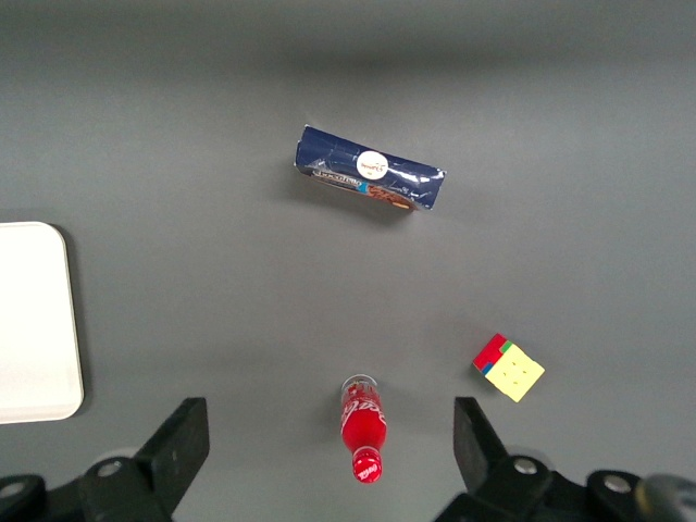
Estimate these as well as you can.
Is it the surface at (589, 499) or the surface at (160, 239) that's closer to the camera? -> The surface at (589, 499).
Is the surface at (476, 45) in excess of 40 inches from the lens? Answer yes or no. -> No.
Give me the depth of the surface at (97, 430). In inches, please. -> 22.6 inches.
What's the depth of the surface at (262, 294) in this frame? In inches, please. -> 22.3 inches.
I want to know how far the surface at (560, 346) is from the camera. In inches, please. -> 23.4 inches.
